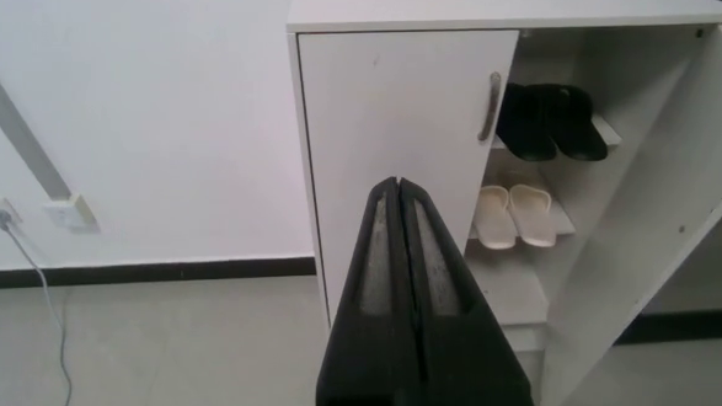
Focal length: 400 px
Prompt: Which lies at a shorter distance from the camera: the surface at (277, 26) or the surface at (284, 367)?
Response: the surface at (277, 26)

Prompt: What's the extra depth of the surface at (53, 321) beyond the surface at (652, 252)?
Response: 41 centimetres

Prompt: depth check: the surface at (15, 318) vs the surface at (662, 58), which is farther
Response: the surface at (15, 318)

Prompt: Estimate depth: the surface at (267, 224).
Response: 97 centimetres

